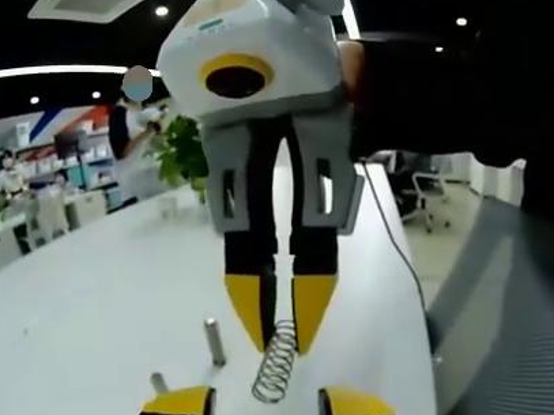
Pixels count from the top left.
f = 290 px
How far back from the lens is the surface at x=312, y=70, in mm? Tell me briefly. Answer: The surface at x=312, y=70 sits 108mm from the camera.
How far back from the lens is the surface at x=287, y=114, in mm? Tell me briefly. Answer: The surface at x=287, y=114 sits 147mm from the camera.
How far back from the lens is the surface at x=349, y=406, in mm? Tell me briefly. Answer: The surface at x=349, y=406 sits 79mm from the camera.
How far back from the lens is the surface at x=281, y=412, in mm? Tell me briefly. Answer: The surface at x=281, y=412 sits 202mm from the camera.
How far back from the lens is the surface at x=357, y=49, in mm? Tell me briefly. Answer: The surface at x=357, y=49 sits 191mm from the camera.
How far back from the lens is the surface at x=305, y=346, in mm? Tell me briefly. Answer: The surface at x=305, y=346 sits 136mm from the camera.
